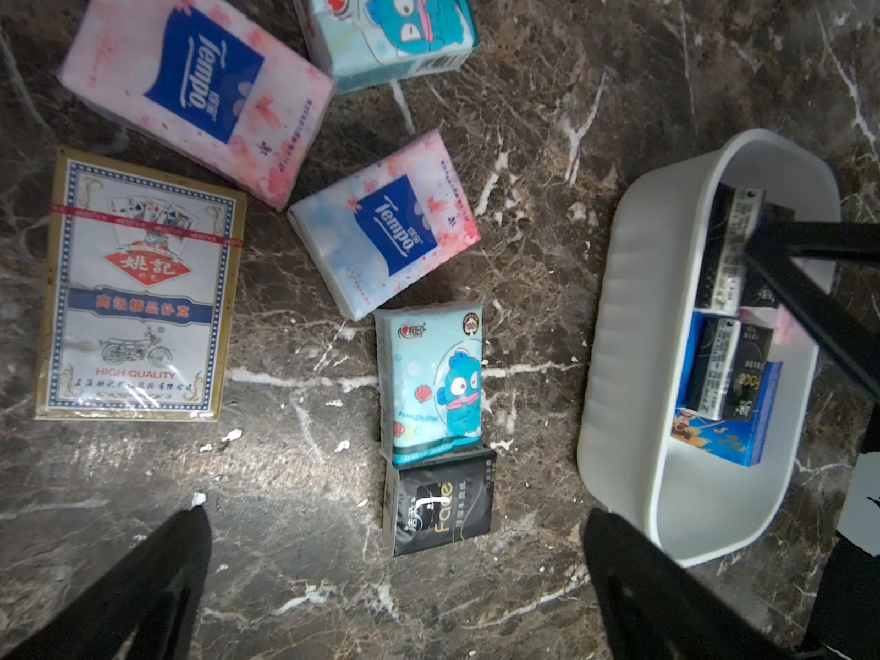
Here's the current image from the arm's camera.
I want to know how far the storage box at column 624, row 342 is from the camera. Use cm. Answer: Around 23.0 centimetres.
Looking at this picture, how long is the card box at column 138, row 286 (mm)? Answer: My estimate is 87 millimetres.
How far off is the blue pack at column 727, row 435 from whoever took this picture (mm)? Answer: Close to 274 millimetres.
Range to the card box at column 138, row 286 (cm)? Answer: 13.6 centimetres, roughly.
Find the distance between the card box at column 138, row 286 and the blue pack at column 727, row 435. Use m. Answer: Estimated: 0.375 metres.
